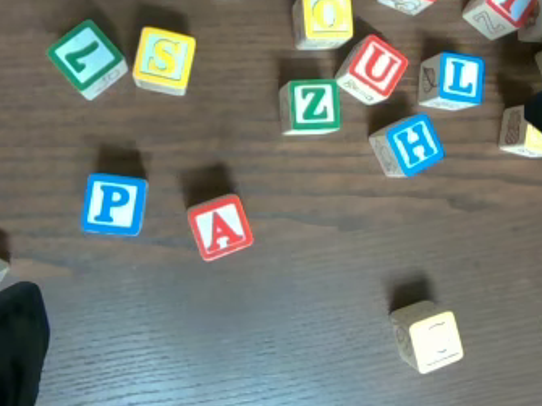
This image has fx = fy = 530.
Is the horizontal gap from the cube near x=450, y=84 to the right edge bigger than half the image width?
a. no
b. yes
a
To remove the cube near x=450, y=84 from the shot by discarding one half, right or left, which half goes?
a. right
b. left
a
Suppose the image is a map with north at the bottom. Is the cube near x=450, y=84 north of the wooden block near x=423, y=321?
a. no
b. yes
a
